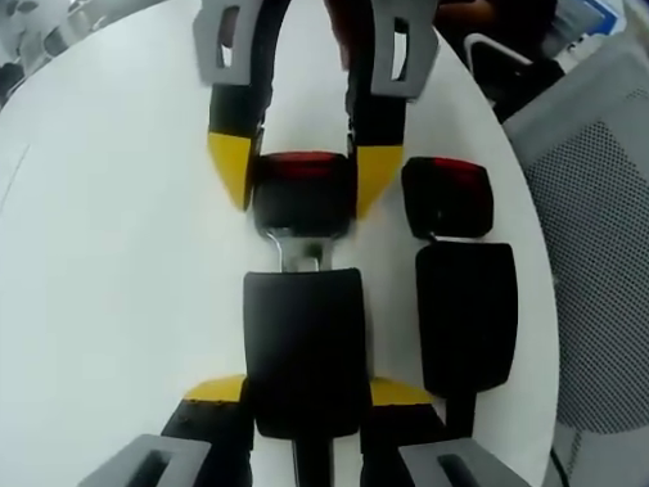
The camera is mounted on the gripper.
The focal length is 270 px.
Q1. Okay, point (222, 428) versus point (302, 270): which one's closer to the camera?
A1. Point (222, 428).

Q2. Give me the depth of point (280, 264). Measure in mm. No need to be exact.
A2. 140 mm.

Q3. Camera-to-point (518, 333) range? Measure in mm. No need to be exact.
A3. 133 mm.

Q4. What's the depth to point (244, 447)? Measure in mm. No need to be exact.
A4. 69 mm.

